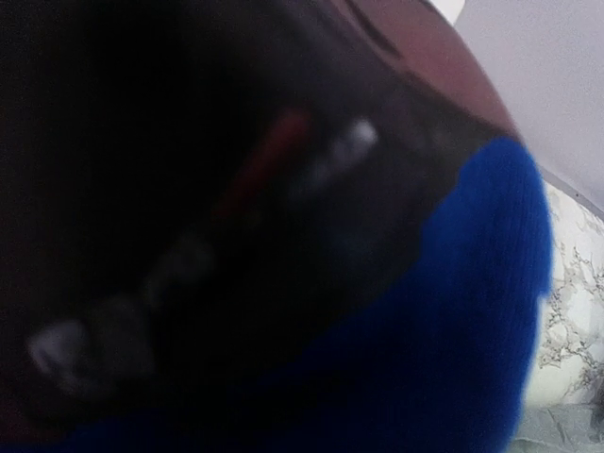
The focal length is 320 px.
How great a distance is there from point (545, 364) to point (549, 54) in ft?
1.019

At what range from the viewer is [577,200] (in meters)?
0.333

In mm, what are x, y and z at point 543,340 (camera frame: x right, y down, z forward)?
(252, 115, 264)

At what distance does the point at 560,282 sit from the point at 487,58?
25.9 cm

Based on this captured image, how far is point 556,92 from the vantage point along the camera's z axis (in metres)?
0.228

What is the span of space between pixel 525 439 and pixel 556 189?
0.983ft

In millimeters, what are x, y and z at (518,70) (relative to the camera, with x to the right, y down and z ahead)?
(195, -151, 225)

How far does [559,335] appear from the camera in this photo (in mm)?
273

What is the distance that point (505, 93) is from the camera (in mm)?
257

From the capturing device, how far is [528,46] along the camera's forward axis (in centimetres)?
19.7

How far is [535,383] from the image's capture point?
0.250m

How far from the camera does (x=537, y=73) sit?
0.217 m

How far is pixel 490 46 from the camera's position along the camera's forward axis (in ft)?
0.701

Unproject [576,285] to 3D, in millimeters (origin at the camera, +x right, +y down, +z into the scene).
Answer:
(335, 66, 297)

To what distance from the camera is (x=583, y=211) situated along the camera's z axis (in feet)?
1.093
